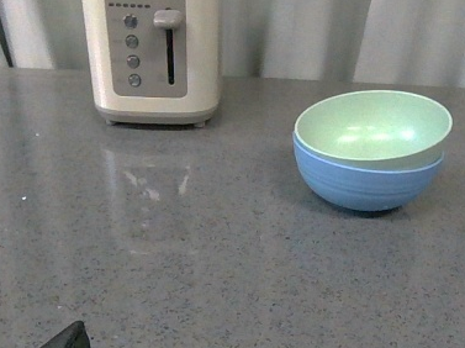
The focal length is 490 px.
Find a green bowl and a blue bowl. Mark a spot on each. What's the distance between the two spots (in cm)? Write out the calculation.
Green bowl: at (371, 128), depth ≈ 48.7 cm
Blue bowl: at (366, 180), depth ≈ 39.7 cm
Offset in the image plane ≈ 6.8 cm
Depth offset = 48.7 − 39.7 = 9.0 cm
Straight-line distance = √(offset in the image plane² + depth offset²) = √(6.8² + 9.0²) = 11.3 cm
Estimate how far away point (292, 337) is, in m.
0.308
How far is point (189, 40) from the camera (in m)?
0.531
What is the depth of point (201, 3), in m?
0.518
